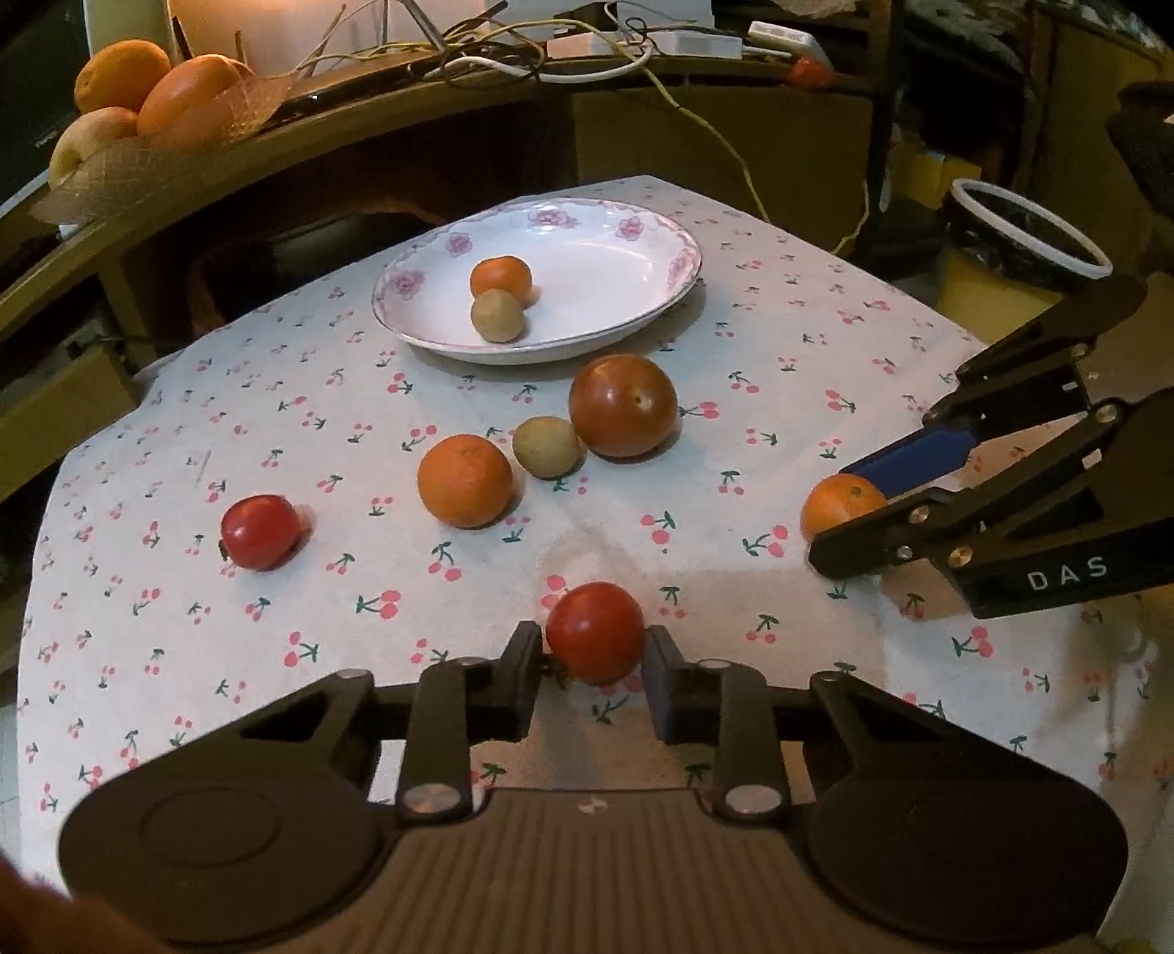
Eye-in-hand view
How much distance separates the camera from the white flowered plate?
Approximately 316 mm.
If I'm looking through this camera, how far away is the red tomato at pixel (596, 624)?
Approximately 147 mm.
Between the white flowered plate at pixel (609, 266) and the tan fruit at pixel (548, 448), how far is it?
Approximately 168 mm.
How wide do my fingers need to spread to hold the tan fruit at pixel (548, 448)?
Approximately 25 mm.
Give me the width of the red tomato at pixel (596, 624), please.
Approximately 27 mm.
